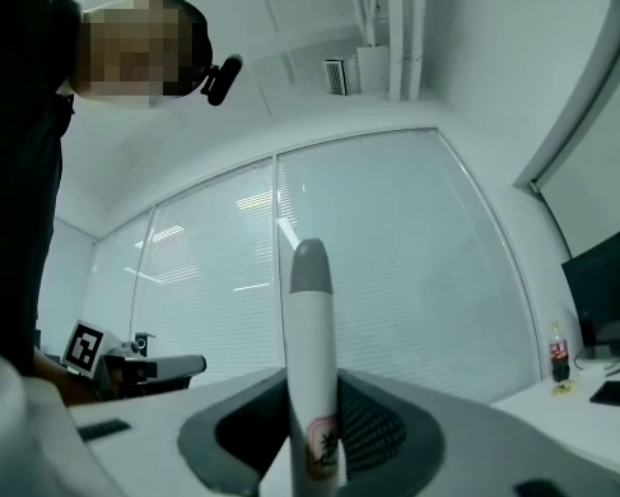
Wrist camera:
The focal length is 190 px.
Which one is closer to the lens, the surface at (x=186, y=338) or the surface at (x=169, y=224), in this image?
surface at (x=186, y=338)
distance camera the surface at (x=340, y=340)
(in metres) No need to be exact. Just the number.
0.73
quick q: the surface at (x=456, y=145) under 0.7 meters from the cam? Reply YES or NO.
NO
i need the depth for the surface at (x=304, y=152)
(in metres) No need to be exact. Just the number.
1.26
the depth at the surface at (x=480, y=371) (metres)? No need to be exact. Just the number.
0.52
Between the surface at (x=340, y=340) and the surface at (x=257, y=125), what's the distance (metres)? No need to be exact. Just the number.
1.78
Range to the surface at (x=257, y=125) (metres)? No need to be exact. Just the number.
1.56
